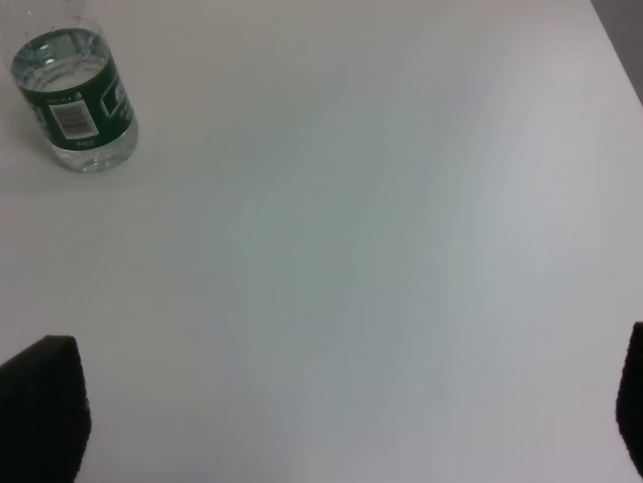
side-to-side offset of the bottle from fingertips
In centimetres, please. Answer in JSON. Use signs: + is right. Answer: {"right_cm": -16.1}
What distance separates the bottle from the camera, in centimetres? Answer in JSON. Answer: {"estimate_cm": 36.5}
